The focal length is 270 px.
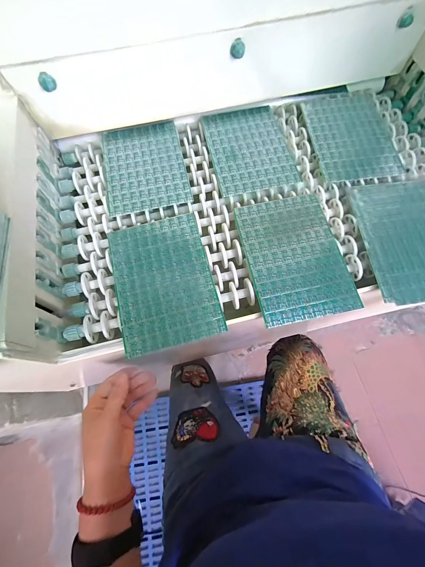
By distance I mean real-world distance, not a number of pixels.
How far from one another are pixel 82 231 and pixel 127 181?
0.116 metres

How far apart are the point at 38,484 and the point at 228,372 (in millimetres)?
956

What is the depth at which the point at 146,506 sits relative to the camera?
0.533 m

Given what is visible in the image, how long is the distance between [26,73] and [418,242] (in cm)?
64.2

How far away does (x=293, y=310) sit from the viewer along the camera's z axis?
0.371 m

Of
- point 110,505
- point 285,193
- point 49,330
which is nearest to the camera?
point 110,505

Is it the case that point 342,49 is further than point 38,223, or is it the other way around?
point 342,49

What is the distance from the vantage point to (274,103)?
550 millimetres

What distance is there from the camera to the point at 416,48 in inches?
19.64

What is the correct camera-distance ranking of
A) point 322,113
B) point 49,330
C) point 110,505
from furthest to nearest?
point 322,113 → point 49,330 → point 110,505

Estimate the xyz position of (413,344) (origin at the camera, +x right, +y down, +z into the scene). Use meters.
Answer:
(0.990, 0.299, 1.311)

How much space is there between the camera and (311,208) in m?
0.432

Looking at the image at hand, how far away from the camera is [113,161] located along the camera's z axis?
1.585ft

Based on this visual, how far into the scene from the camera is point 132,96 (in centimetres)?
48.3

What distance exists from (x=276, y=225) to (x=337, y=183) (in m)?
0.144

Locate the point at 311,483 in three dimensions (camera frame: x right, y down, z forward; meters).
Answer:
(0.128, 0.260, 0.345)

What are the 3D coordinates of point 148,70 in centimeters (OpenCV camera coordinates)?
(-11.2, -37.1, 46.4)

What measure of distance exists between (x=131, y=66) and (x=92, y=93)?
8.1 centimetres

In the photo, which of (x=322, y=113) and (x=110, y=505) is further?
(x=322, y=113)

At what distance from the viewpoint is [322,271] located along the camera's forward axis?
0.388 m

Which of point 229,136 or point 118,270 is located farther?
point 229,136

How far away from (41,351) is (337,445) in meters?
0.490

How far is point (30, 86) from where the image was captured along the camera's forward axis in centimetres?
41.1
